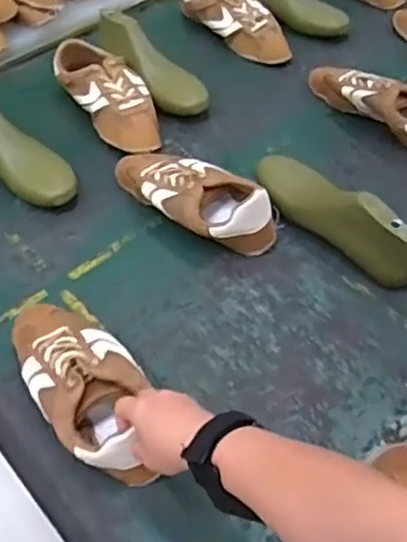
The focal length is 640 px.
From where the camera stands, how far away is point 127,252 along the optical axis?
32.55 inches

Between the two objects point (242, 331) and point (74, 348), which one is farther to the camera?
point (242, 331)

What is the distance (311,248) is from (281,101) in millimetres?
303

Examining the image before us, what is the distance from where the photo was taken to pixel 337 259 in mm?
799

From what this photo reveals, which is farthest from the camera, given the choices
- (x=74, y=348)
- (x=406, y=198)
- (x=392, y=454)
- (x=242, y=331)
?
(x=406, y=198)

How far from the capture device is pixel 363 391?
0.703 m

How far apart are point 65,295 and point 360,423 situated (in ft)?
1.234

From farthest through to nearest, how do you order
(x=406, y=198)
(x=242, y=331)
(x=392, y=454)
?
1. (x=406, y=198)
2. (x=242, y=331)
3. (x=392, y=454)

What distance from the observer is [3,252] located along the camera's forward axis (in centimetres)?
83.1

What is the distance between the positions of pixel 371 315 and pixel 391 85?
352 mm

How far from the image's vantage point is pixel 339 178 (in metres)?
0.932

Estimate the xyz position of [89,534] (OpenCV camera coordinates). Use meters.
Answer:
(-0.107, 0.248, 0.620)

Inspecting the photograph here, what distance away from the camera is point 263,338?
75.3 centimetres

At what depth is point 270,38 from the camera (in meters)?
1.047

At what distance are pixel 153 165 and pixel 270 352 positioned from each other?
29.6 cm

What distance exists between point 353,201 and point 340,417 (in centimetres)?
24.5

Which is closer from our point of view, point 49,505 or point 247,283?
point 49,505

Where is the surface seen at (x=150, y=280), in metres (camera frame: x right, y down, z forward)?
(-0.066, 0.011, 0.804)

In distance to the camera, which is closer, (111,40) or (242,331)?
(242,331)

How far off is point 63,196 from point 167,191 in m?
0.152

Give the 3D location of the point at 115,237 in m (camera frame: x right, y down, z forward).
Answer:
(-0.114, -0.045, 0.837)

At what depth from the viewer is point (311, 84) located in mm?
1001

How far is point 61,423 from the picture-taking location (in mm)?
631
